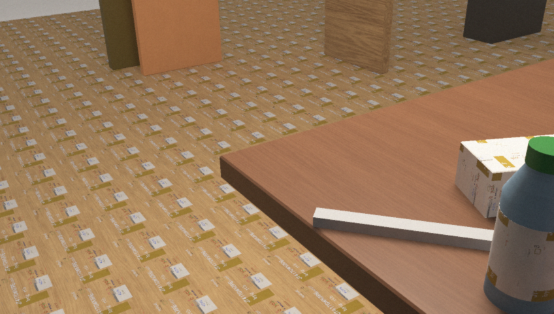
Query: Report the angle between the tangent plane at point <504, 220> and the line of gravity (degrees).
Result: 0°
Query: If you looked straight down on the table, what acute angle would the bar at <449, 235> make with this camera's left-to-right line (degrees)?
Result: 15°
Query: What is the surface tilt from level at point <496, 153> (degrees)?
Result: 0°
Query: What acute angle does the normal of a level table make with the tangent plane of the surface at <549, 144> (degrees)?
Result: 90°
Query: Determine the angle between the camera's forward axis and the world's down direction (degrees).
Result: 63°
